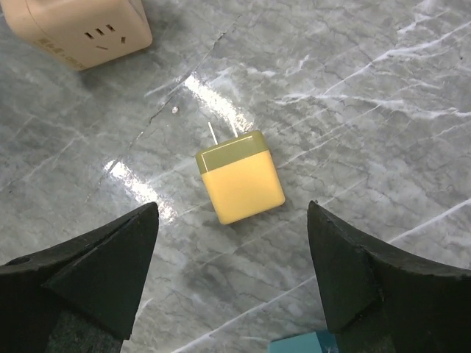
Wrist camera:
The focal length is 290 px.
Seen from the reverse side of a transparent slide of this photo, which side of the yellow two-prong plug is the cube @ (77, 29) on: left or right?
right
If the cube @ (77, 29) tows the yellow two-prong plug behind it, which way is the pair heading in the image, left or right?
left
